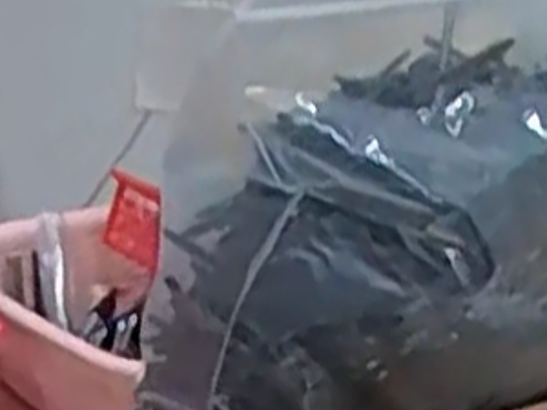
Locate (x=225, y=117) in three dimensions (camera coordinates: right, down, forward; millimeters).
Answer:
(-19, -34, 501)

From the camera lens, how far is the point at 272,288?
0.477 metres

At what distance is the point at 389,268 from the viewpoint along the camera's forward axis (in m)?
0.475

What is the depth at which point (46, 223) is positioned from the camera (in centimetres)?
90.0

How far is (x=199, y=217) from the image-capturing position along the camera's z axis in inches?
20.64

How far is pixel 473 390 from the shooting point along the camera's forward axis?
1.584 feet

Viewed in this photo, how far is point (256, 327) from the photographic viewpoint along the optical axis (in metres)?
0.475

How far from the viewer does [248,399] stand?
1.562ft

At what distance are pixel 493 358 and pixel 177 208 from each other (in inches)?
5.51

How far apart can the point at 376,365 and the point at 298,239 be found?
0.056 m

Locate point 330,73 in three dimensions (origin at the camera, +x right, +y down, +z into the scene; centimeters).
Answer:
(2.6, -5.9, 57.5)

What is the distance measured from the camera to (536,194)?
0.471 m

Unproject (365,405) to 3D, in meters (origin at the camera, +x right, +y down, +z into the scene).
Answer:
(0.034, 0.075, 0.479)

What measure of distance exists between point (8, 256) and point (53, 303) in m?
0.061

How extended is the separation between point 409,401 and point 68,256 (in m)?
0.483

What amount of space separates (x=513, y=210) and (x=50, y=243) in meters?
0.492

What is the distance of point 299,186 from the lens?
0.477 metres

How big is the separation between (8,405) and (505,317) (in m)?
0.490
